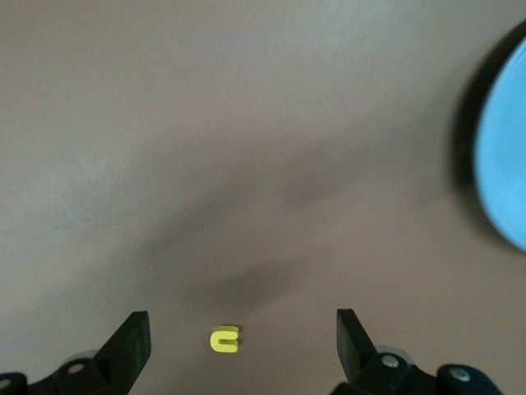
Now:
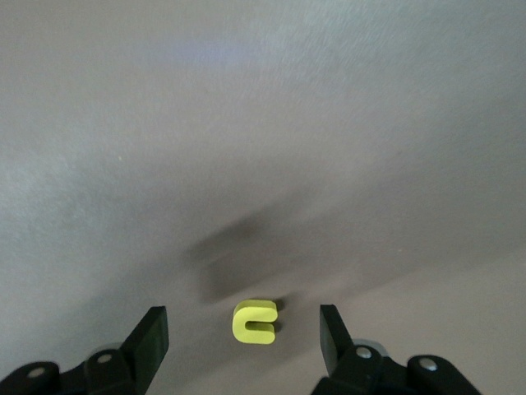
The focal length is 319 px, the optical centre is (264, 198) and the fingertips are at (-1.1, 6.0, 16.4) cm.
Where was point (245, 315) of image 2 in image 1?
[218, 335]
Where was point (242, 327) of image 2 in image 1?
[216, 342]
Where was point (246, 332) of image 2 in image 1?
[218, 345]
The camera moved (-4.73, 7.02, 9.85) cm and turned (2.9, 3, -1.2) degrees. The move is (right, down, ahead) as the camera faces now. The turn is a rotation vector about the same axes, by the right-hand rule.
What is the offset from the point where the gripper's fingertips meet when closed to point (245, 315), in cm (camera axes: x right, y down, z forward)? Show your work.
Match in image 1: (218, 335)
Lens distortion: small
Without the rotation = (218, 335) rotated by (-2.9, -3, 1.2) degrees = (196, 355)
Disparity in x = 196 - 245 = -49 px
Pixels from centre = 196 - 264 = -68 px
Depth = (focal length * move right - pixels from centre * move ahead) / disparity = (319 * (-4.73) - (-68) * 9.85) / (-49) = (-1508.87 - (-669.8)) / (-49) = -839.07 / (-49) = 17.1 cm
Right of the camera = (x - centre x) * depth / focal length = (245 - 264) * 17.1 / 319 = -1.0 cm
Down from the camera = (y - centre y) * depth / focal length = (315 - 198) * 17.1 / 319 = 6.3 cm
From the fingertips = (right, down, depth) - fingertips = (-1.0, 6.3, 17.1) - (-1.1, 6.0, 16.4) = (0.1, 0.3, 0.7) cm
Would closing now pinch that exact spot? maybe
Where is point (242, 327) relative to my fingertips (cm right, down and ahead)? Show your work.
Match in image 1: (216, 342)
Lens distortion: small
Without the rotation = (216, 342) rotated by (-2.9, -3, 1.2) degrees = (194, 362)
Disparity in x = 194 - 242 = -48 px
Pixels from centre = 194 - 264 = -70 px
Depth = (focal length * move right - pixels from centre * move ahead) / disparity = (319 * (-4.73) - (-70) * 9.85) / (-48) = (-1508.87 - (-689.5)) / (-48) = -819.37 / (-48) = 17.1 cm
Right of the camera = (x - centre x) * depth / focal length = (242 - 264) * 17.1 / 319 = -1.2 cm
Down from the camera = (y - centre y) * depth / focal length = (327 - 198) * 17.1 / 319 = 6.9 cm
From the fingertips = (right, down, depth) - fingertips = (-1.2, 6.9, 17.1) - (-1.1, 6.0, 16.4) = (-0.1, 0.9, 0.7) cm
Would closing now pinch that exact spot? maybe
